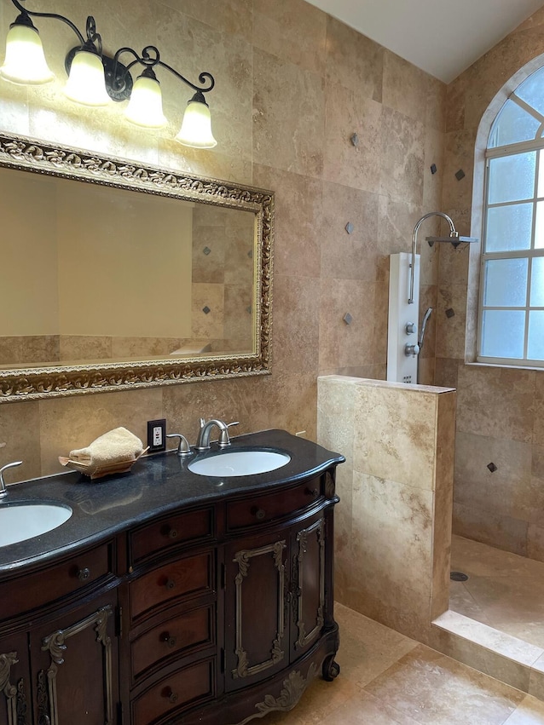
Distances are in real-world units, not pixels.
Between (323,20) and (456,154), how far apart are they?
1.30 metres

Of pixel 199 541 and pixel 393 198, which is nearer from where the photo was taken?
pixel 199 541

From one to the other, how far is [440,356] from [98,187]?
2503mm

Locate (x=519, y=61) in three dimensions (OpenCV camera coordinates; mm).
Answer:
(1453, -1765, 2998)

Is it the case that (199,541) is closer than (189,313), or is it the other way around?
(199,541)

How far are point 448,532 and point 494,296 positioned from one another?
1.71 metres

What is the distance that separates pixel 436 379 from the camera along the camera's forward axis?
3496 mm

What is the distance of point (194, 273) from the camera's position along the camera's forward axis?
2.09 meters

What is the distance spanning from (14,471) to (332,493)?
1.14 meters

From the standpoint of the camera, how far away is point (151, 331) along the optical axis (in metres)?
1.98

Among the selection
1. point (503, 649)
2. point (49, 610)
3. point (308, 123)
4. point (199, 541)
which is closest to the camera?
point (49, 610)

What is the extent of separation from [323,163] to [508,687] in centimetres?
246

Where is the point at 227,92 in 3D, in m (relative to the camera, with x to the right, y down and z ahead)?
(-0.19, -1.14, 2.15)

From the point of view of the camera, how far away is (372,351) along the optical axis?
9.70ft

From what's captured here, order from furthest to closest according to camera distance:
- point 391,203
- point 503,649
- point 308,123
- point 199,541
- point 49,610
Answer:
point 391,203
point 308,123
point 503,649
point 199,541
point 49,610

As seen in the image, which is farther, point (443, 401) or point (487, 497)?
point (487, 497)

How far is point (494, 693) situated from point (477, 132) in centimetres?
304

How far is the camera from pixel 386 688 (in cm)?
202

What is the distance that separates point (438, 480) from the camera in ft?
7.18

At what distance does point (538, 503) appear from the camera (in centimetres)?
304

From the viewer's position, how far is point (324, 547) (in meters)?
1.99

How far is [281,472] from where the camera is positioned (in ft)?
5.90

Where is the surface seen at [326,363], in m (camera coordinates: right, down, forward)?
(0.28, 0.00, 2.68)
